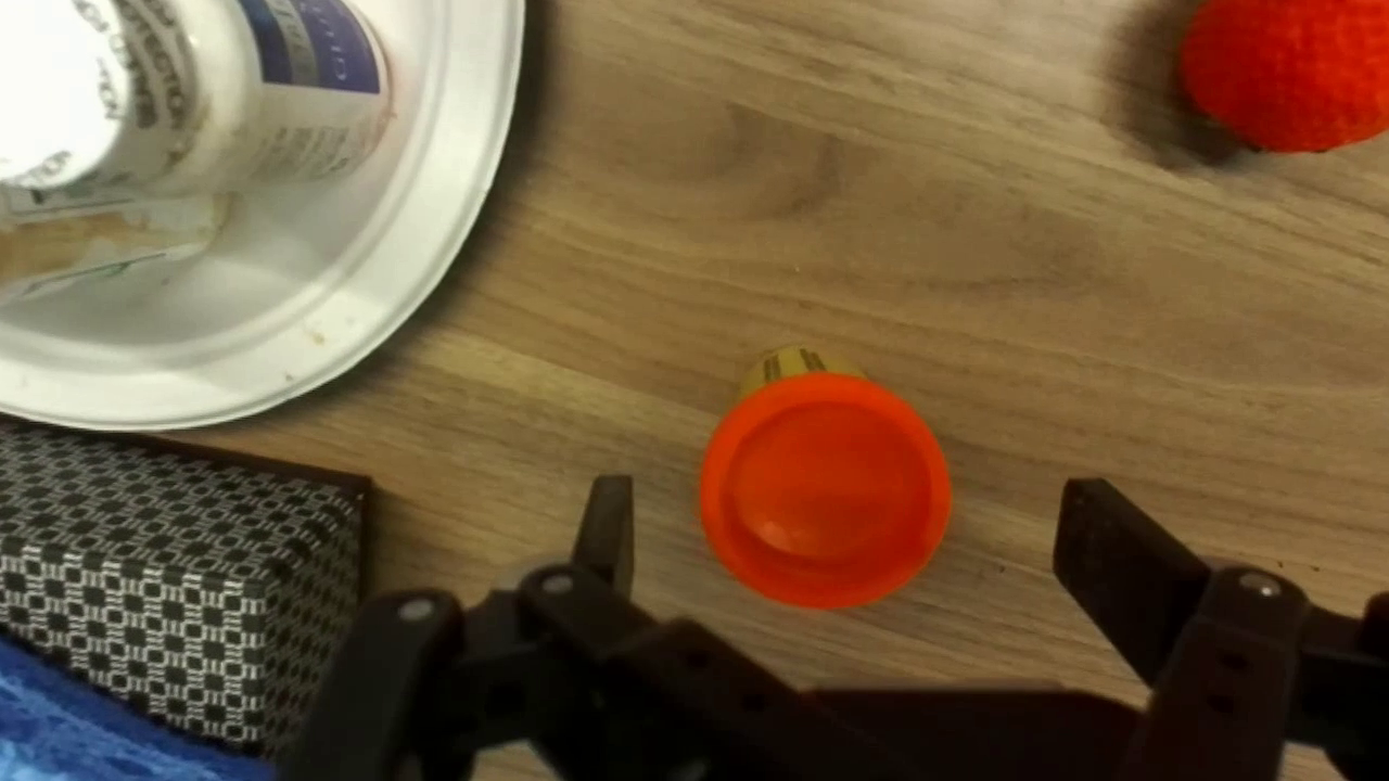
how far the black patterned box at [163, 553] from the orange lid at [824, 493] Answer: approx. 14.3 cm
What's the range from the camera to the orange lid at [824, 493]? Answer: approx. 16.4 cm
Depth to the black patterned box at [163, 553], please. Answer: approx. 17.3 cm
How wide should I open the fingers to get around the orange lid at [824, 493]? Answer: approx. 5.2 cm
